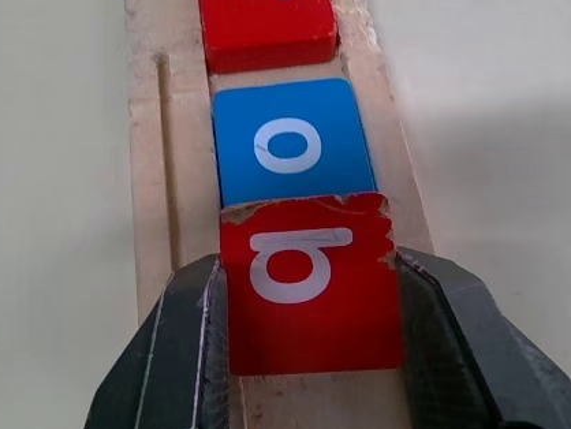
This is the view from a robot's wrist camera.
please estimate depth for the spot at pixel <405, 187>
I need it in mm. Approx. 114 millimeters.
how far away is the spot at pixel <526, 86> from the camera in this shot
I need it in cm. Approx. 12.7 centimeters.
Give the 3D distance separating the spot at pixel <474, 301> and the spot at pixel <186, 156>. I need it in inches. Approx. 2.7 inches.
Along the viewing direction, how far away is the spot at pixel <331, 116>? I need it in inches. Approx. 4.6 inches.
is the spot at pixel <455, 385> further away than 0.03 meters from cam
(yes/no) Yes.
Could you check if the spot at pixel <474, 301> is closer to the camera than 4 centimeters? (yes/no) No.
